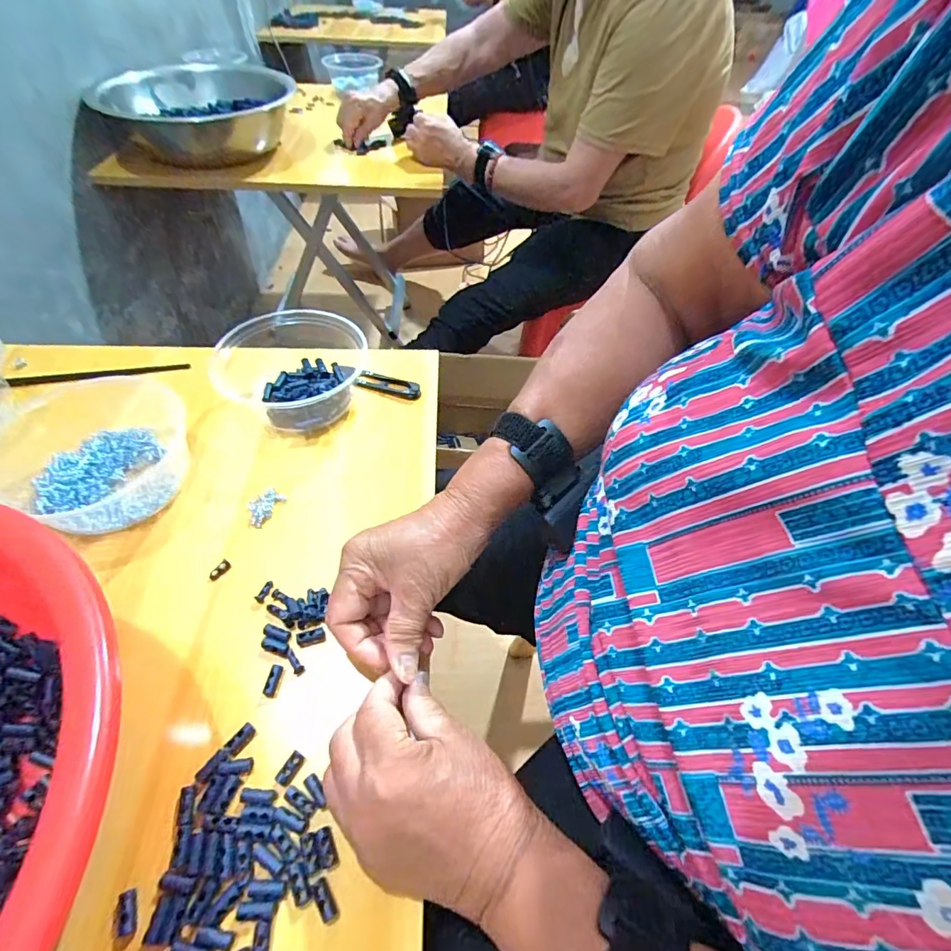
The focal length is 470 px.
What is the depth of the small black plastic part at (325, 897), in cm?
25.0
